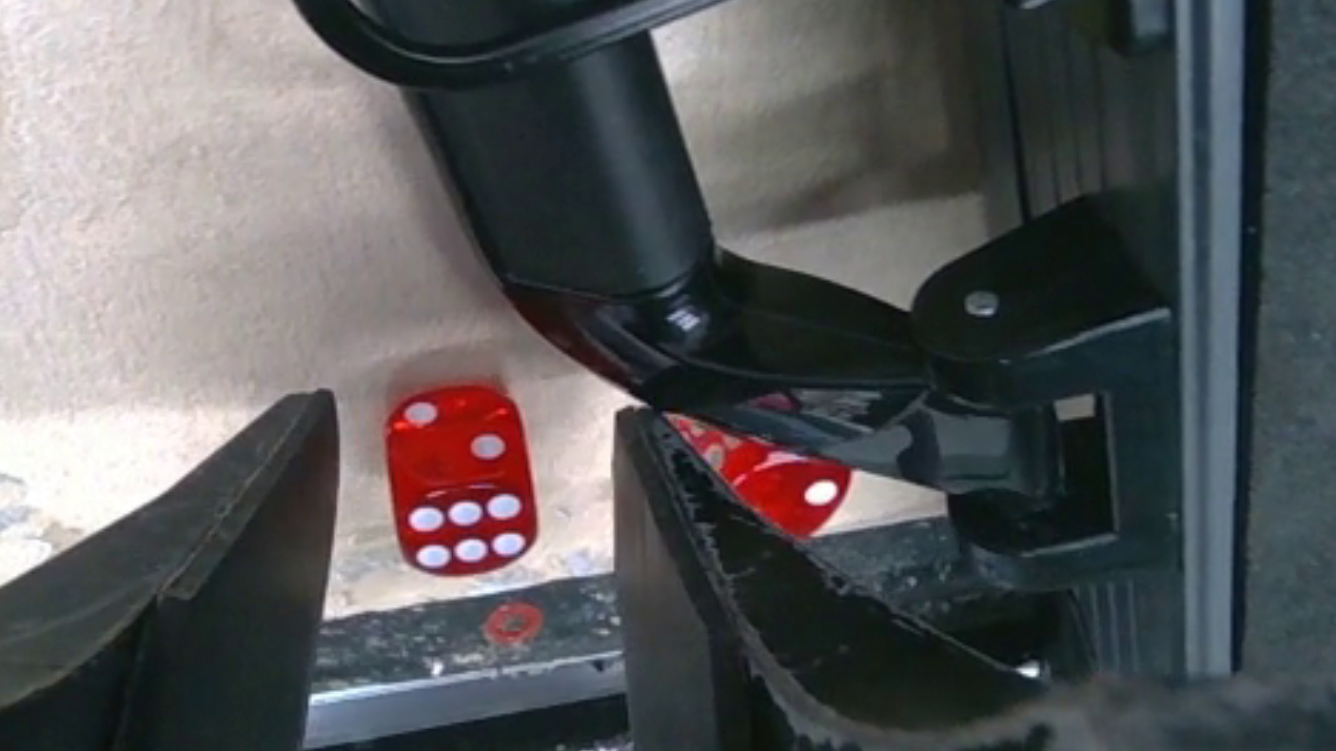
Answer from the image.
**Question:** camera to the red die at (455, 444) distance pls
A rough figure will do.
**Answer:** 16 cm

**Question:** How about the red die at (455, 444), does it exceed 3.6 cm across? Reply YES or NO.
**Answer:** NO

